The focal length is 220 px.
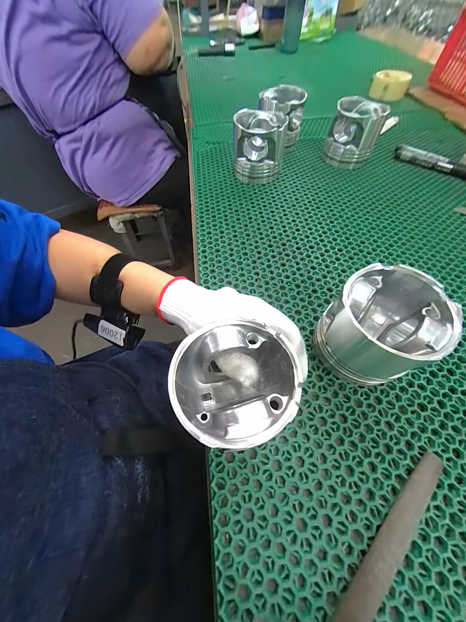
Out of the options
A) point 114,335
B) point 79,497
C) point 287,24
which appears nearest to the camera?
point 79,497

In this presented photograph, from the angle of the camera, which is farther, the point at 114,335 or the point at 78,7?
the point at 78,7

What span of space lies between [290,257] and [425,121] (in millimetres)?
619

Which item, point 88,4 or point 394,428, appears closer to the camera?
point 394,428

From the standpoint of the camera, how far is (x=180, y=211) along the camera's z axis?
1.026m

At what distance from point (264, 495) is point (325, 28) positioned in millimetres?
1758

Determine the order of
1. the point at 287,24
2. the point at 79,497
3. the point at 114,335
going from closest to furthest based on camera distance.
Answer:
the point at 79,497 → the point at 114,335 → the point at 287,24

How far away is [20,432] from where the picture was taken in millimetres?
144

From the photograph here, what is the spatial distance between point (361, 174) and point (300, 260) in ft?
0.964

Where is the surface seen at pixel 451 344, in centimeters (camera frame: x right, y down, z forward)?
(16.7, 2.5, 16.9)

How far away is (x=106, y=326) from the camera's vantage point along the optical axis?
26.5 cm

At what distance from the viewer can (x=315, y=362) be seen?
251 millimetres

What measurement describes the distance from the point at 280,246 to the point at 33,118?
2.863ft

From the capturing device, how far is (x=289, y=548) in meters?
0.174

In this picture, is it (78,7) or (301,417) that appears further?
(78,7)

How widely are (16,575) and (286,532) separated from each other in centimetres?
17.9

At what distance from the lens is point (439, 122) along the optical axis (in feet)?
1.828

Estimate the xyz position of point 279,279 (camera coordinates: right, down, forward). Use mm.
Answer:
(66, -45, 313)

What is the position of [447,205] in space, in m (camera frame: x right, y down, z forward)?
(0.377, -0.186, 0.388)

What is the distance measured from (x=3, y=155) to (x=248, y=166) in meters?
1.121

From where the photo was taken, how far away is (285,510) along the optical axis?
185 millimetres

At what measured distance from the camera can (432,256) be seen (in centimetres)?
33.0

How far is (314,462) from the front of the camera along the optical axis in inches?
8.00
